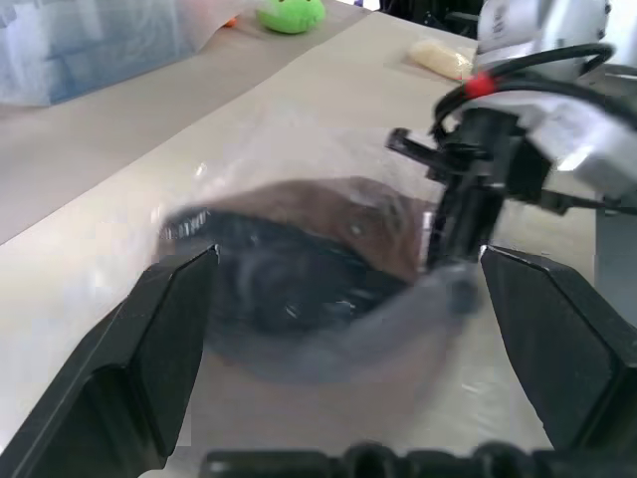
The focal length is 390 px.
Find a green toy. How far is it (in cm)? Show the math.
Pixel: (282, 15)
Edges: (257, 16), (323, 16)
Size in the image = 323 - 257 = 66 px
Physical size ≈ 9.6 cm
Depth = focal length × physical size / size in the image = 390 × 9.6 / 66 = 56.7 cm
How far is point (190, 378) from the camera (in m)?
0.08
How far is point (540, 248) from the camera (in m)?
0.31
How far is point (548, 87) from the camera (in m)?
0.17
